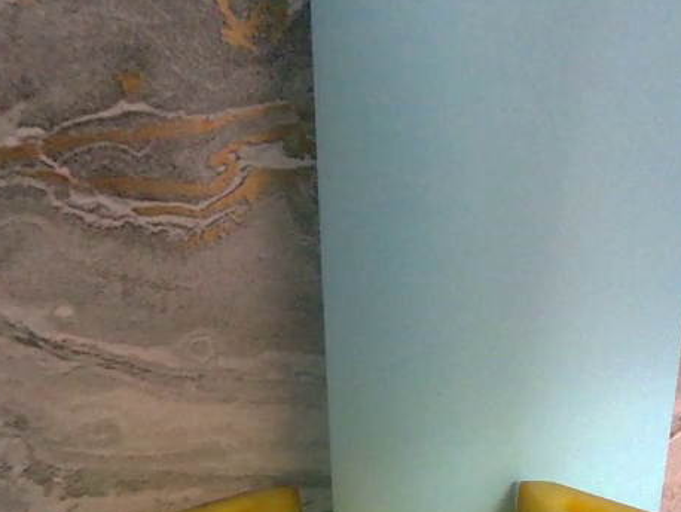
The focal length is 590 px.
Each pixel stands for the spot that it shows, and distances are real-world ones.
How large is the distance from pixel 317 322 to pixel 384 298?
1.1cm

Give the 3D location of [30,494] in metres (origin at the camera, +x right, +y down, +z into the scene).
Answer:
(-0.039, 0.030, 0.076)

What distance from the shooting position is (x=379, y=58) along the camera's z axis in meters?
0.080

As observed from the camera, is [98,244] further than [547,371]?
No

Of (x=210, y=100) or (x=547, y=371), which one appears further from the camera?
(x=547, y=371)

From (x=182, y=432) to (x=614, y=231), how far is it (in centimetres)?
8.0

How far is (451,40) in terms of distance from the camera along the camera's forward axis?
0.080m

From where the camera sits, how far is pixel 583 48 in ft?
0.299

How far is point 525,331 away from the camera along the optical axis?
0.093 meters

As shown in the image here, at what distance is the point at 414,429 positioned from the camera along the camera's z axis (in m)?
0.088

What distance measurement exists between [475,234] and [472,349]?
1.8 centimetres

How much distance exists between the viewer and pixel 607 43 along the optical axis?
9.4cm

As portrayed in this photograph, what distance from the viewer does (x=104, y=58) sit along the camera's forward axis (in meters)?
0.071

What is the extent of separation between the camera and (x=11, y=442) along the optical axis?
0.074 meters

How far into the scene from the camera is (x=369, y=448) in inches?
3.49

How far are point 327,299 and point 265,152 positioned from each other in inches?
0.89

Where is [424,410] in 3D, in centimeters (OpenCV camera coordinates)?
(1.3, 2.4, 8.8)

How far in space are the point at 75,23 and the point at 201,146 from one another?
0.73 inches

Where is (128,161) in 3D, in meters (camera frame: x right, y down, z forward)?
(-0.025, -0.011, 0.074)

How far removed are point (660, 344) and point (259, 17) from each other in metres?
0.100
